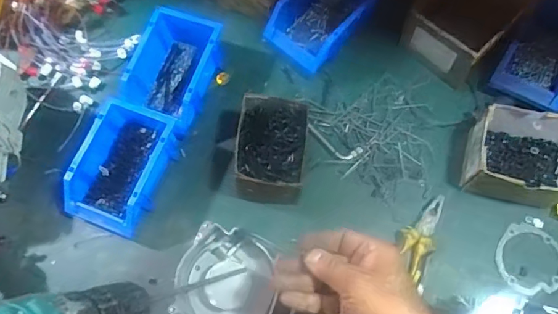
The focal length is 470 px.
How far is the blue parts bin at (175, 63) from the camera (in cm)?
77.6
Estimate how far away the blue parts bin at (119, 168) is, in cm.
72.9
